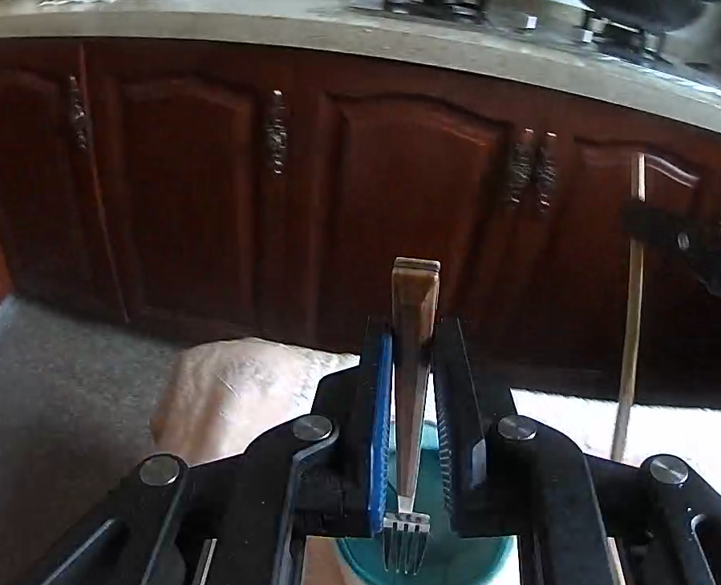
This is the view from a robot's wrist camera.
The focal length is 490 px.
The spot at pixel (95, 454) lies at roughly 91.8 cm from the camera.
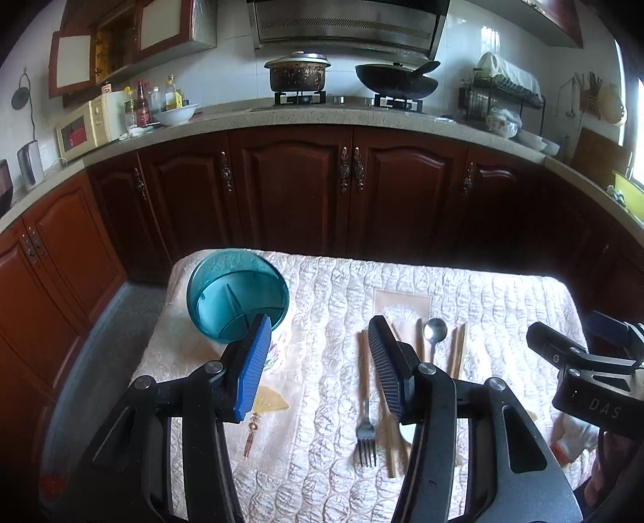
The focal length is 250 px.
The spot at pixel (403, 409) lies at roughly 6.6 cm from the camera.
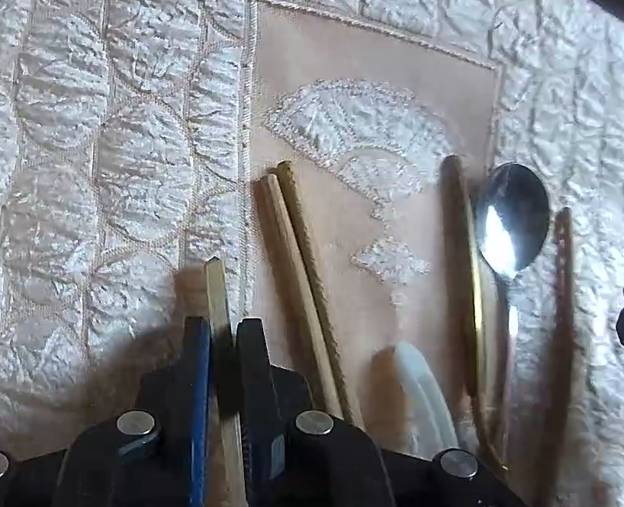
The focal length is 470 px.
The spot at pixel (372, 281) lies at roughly 15.0 cm from the camera.
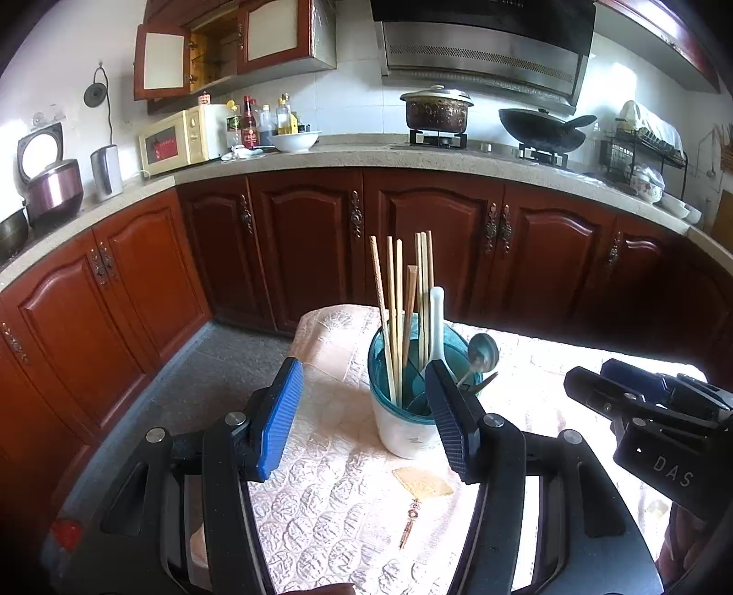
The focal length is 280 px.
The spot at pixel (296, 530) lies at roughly 21.9 cm from the camera.
